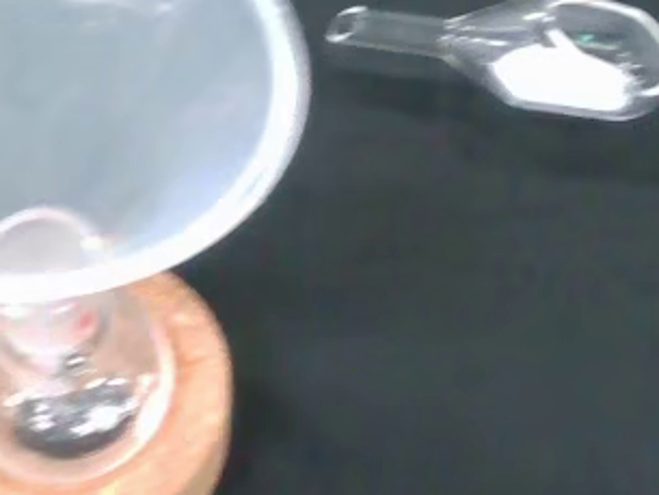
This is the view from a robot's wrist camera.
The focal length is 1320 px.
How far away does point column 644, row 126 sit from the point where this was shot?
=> 16.4in, roughly.
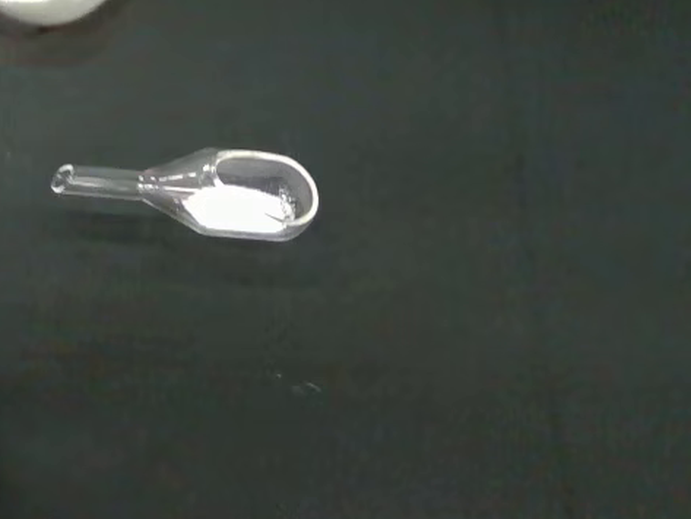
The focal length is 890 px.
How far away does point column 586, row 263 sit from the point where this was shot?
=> 15.7in, roughly.
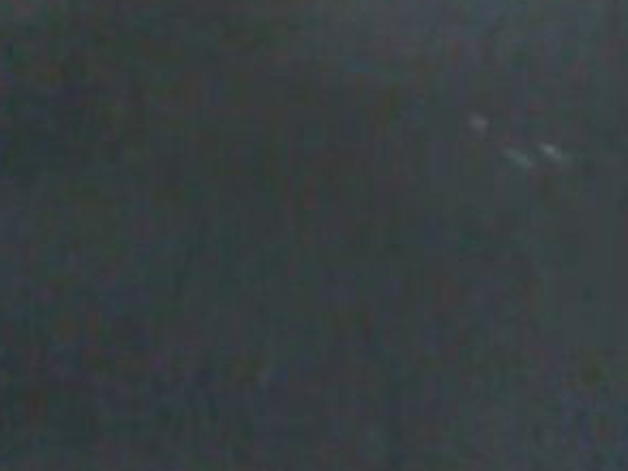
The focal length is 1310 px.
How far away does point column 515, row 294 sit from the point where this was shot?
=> 8.6in, roughly.
